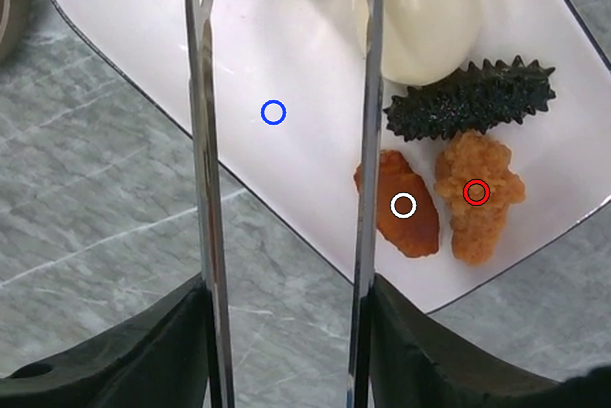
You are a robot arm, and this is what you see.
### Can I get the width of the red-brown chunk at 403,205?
0.028 metres

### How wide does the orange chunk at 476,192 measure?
0.035 metres

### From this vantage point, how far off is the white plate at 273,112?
0.237 metres

